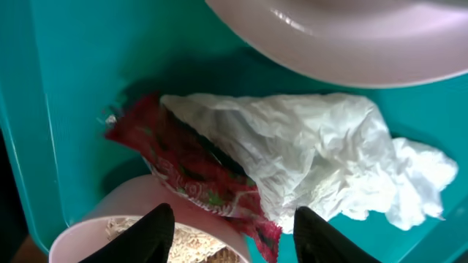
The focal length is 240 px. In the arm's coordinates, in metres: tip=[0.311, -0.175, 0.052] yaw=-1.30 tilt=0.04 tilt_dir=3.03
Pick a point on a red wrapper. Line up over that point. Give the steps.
Red wrapper: pixel (197, 175)
Where the gripper would land: (233, 162)
Gap right in the image: about -0.018 m
Gap up in the image: about -0.001 m
Image right, in the arm's axes = (cos(yaw), sin(yaw)) = (cos(-1.30), sin(-1.30)) = (0.267, -0.964)
Image up, in the arm's axes = (-sin(yaw), cos(yaw)) = (0.964, 0.267)
Move = gap right * image right + gap up * image up = -0.018 * (0.267, -0.964) + (-0.001) * (0.964, 0.267) = (-0.006, 0.017) m
New position = tip + move = (0.311, -0.175) + (-0.006, 0.017) = (0.305, -0.158) m
Distance to move = sqrt((-0.006)^2 + 0.017^2) = 0.018 m
Lined up already (within 0.02 m)? 0.018 < 0.02, so yes
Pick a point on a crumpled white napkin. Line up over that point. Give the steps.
Crumpled white napkin: pixel (314, 158)
Where the gripper would land: (233, 162)
Gap right in the image: about 0.044 m
Gap up in the image: about 0.001 m
Image right, in the arm's axes = (cos(yaw), sin(yaw)) = (cos(-1.30), sin(-1.30)) = (0.267, -0.964)
Image up, in the arm's axes = (-sin(yaw), cos(yaw)) = (0.964, 0.267)
Move = gap right * image right + gap up * image up = 0.044 * (0.267, -0.964) + 0.001 * (0.964, 0.267) = (0.013, -0.042) m
New position = tip + move = (0.311, -0.175) + (0.013, -0.042) = (0.324, -0.217) m
Distance to move = sqrt(0.013^2 + (-0.042)^2) = 0.044 m
Lined up already (within 0.02 m)? 0.044 >= 0.02, so no
